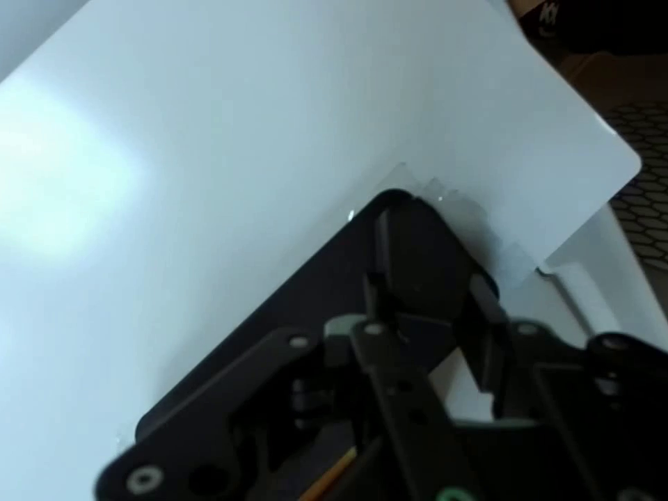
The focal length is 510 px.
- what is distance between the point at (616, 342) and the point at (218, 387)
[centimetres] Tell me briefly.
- It comes to 9.2 centimeters.
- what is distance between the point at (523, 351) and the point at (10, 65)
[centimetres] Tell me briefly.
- It comes to 27.6 centimeters.
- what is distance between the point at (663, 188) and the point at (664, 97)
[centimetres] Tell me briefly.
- It comes to 28.6 centimeters.
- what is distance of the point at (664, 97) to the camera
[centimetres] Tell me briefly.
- I'd say 110.1 centimeters.
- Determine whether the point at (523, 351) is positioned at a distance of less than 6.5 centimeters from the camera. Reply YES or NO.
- NO.
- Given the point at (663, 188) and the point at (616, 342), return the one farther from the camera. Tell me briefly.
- The farther one is the point at (663, 188).
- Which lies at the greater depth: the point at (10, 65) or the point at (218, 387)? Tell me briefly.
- Farther: the point at (10, 65)
